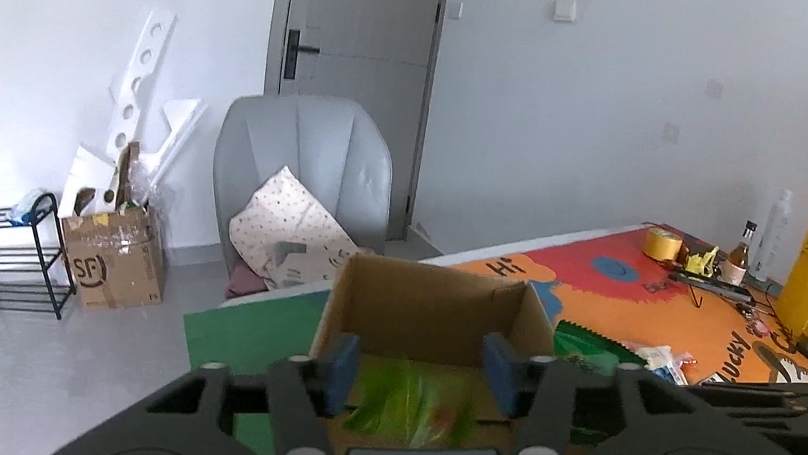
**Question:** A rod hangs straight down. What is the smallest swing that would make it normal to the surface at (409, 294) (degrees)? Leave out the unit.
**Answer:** 86

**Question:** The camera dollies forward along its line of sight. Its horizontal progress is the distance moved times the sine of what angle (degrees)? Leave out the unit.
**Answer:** 68

